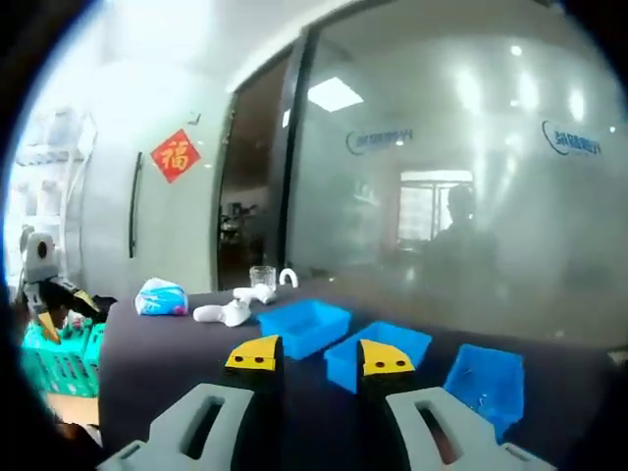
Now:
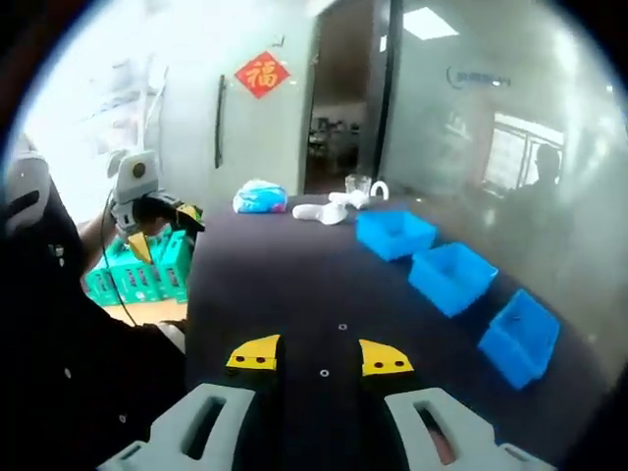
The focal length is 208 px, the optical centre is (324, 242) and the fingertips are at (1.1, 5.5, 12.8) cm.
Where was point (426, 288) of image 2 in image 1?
[351, 383]
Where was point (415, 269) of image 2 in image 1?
[331, 367]
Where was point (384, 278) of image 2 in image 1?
[302, 378]
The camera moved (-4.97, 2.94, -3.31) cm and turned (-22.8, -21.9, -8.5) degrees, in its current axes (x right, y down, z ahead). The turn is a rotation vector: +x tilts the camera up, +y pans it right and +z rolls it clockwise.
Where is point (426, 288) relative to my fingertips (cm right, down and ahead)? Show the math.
Match in image 1: (351, 383)
Lens distortion: too large to triangulate
Depth by eye ≈ 30.2 cm
Right of the camera ≈ 16.4 cm
Down from the camera ≈ 7.5 cm
From the fingertips = (right, down, depth) - fingertips = (16.4, 7.5, 30.2) - (1.1, 5.5, 12.8) = (15.3, 2.0, 17.4) cm
Between the fingers? no
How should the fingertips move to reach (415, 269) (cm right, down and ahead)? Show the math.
Match in image 1: (331, 367)
Lens distortion: too large to triangulate
Depth by eye ≈ 32.1 cm
Right of the camera ≈ 15.1 cm
Down from the camera ≈ 4.5 cm
From the fingertips = (right, down, depth) - fingertips = (15.1, 4.5, 32.1) - (1.1, 5.5, 12.8) = (14.0, -1.0, 19.3) cm
Between the fingers? no
